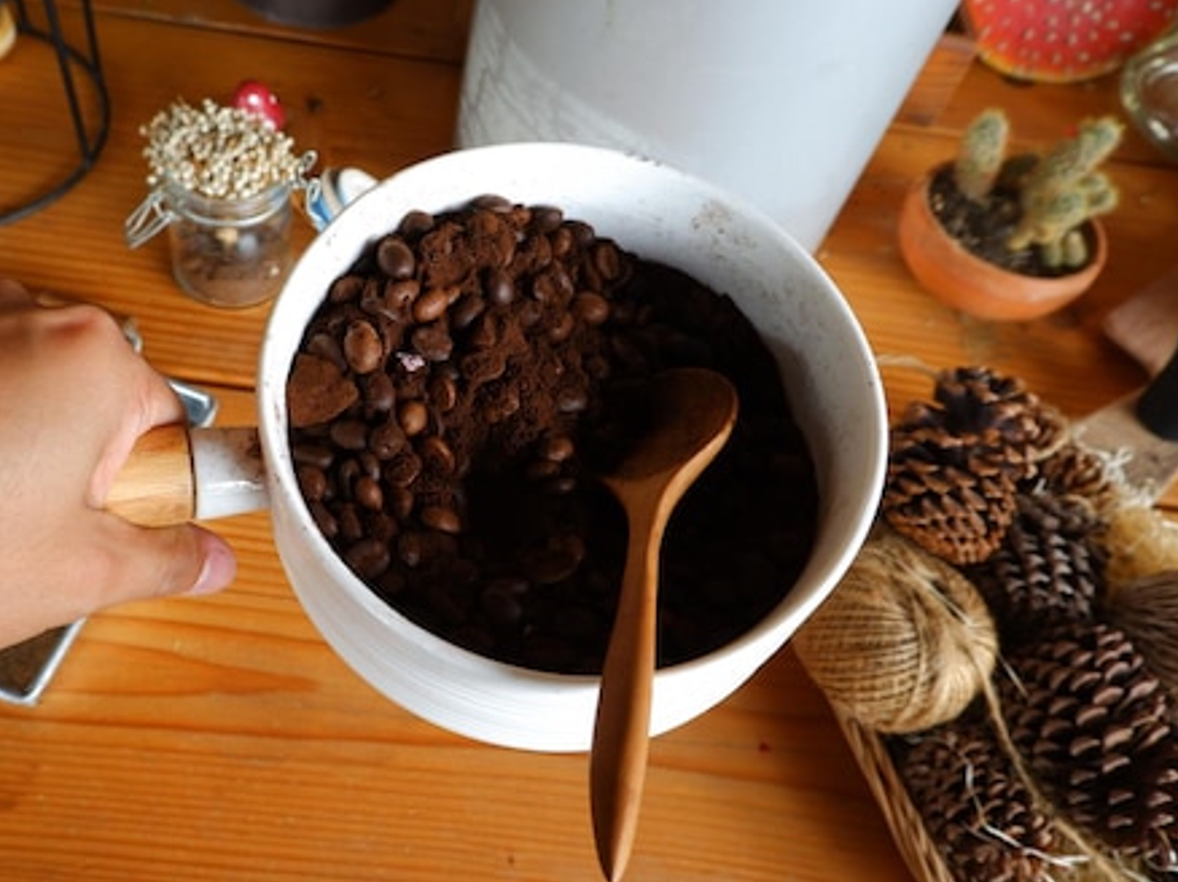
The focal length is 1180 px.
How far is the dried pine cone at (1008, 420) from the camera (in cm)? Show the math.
Edges: (936, 375), (1057, 450)
Real size ≈ 5.3 cm
Size in the image = √((1057 - 936)² + (450 - 375)²) = 142 px
Distance from the camera = focal length · real size / size in the image = 1180 · 5.3 / 142 = 44.0 cm
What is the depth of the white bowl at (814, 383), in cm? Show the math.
Edges: (261, 450), (886, 450)
Real size ≈ 17.5 cm
Size in the image = 886 - 261 = 625 px
Distance from the camera = focal length · real size / size in the image = 1180 · 17.5 / 625 = 33.0 cm
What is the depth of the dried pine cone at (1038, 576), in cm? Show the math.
Edges: (1028, 491), (1028, 640)
Real size ≈ 5.4 cm
Size in the image = 640 - 491 = 149 px
Distance from the camera = focal length · real size / size in the image = 1180 · 5.4 / 149 = 42.8 cm
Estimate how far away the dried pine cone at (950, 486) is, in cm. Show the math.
Edges: (885, 478), (1016, 510)
Real size ≈ 4.8 cm
Size in the image = √((1016 - 885)² + (510 - 478)²) = 135 px
Distance from the camera = focal length · real size / size in the image = 1180 · 4.8 / 135 = 42.0 cm
